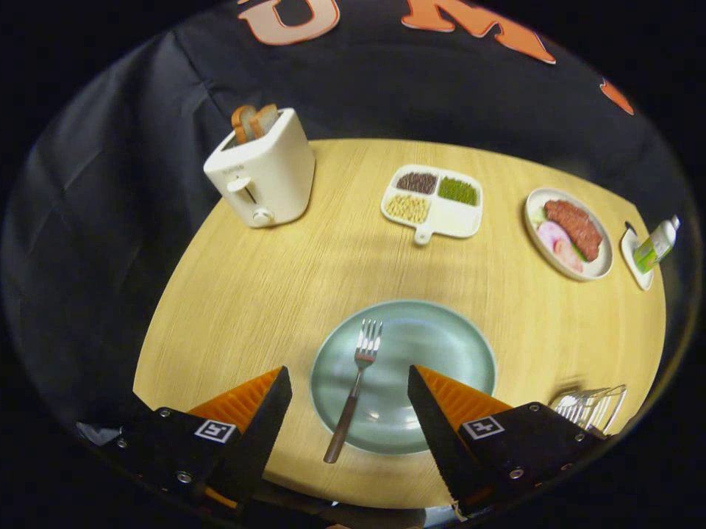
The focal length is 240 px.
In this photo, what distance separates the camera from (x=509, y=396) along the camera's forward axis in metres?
0.207

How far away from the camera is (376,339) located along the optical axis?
273mm

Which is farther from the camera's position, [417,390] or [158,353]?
[158,353]

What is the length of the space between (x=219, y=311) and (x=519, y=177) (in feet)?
2.214

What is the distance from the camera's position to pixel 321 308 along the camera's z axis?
321mm

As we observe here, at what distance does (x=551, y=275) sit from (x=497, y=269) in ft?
0.342

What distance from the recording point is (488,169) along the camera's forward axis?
0.439 meters

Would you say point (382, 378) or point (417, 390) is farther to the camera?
point (382, 378)

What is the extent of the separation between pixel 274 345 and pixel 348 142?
59.3cm

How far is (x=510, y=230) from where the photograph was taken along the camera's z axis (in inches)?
13.43

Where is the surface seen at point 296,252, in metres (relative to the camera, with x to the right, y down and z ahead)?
(-0.092, -0.023, 0.383)

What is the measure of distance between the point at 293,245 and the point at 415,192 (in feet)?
0.778

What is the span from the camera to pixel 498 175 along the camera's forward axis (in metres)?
0.423

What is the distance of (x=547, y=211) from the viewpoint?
1.052 ft

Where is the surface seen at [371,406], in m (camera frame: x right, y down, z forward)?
(0.022, 0.188, 0.232)

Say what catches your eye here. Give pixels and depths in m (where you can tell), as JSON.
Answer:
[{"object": "table", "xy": [254, 294], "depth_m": 0.350}, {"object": "green plate", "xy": [446, 345], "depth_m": 0.255}, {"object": "fork", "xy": [354, 389], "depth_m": 0.237}, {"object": "wire cutlery holder", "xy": [593, 404]}]

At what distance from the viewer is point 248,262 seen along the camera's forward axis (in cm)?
38.7

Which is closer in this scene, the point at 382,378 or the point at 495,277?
the point at 382,378
